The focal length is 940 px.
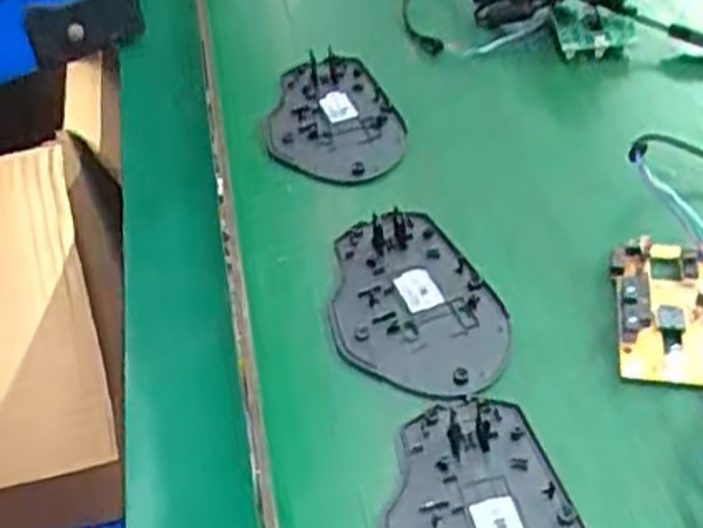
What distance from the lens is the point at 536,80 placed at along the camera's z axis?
575 mm

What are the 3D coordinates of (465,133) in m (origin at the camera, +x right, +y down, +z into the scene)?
(0.065, -0.075, 0.543)

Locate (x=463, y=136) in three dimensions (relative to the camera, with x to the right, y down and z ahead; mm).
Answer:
(64, -73, 541)

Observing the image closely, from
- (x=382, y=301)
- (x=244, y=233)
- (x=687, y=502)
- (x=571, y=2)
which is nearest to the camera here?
(x=687, y=502)

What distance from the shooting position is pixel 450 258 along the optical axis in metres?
0.455

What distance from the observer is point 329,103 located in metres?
0.542

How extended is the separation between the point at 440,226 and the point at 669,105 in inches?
6.79

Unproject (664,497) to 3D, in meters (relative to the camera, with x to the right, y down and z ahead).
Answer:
(0.118, 0.088, 0.361)

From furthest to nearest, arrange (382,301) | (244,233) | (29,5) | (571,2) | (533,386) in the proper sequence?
1. (571,2)
2. (29,5)
3. (244,233)
4. (382,301)
5. (533,386)

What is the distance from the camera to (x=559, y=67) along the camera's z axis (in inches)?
22.74

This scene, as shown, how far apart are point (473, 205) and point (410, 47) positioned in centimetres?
15.7

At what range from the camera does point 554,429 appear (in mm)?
382

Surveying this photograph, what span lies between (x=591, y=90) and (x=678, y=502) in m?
0.284

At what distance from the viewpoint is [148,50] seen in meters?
0.611

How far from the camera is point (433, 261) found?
454 millimetres

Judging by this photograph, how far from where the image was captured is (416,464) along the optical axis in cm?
37.2

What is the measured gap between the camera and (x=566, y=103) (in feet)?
1.854

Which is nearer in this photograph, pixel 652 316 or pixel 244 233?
pixel 652 316

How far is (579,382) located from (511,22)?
285 mm

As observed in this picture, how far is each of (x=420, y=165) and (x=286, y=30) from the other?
172 millimetres

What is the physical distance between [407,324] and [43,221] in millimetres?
227

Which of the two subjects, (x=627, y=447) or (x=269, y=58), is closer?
(x=627, y=447)

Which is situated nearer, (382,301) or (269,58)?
(382,301)
